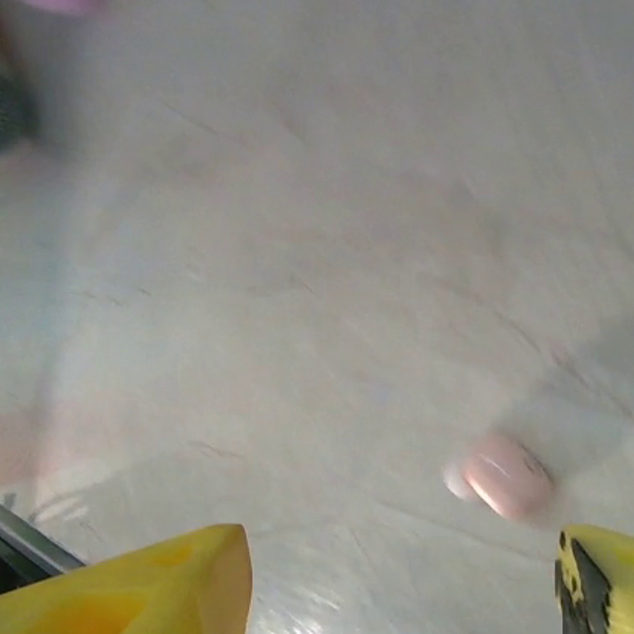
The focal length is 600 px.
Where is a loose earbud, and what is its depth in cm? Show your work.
Position in the image: (505, 476)
Edges: (461, 457), (550, 496)
Size in the image = √((550 - 461)² + (496 - 457)²) = 97 px
True size ≈ 2.4 cm
Depth = focal length × true size / size in the image = 600 × 2.4 / 97 = 14.8 cm
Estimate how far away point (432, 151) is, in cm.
15.3
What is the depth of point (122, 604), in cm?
7.0
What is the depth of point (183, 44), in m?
0.211
